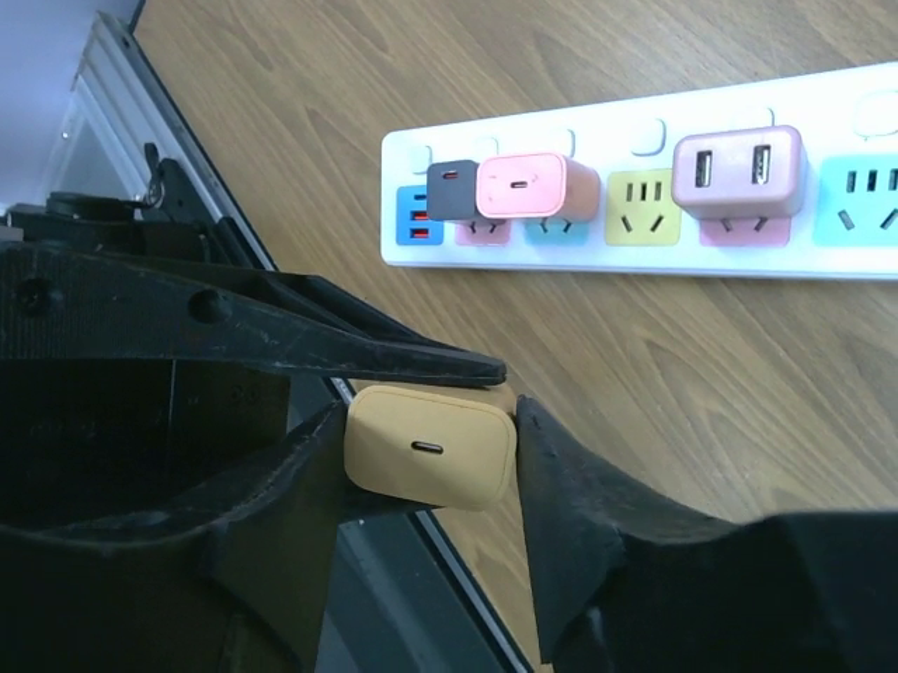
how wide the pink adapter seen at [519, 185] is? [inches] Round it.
1 in
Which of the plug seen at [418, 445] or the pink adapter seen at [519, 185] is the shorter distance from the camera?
the plug
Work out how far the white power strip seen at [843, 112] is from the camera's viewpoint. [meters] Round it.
0.21 m
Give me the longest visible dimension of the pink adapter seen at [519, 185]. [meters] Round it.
0.06 m
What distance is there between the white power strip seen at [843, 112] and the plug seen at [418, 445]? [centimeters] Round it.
20 cm
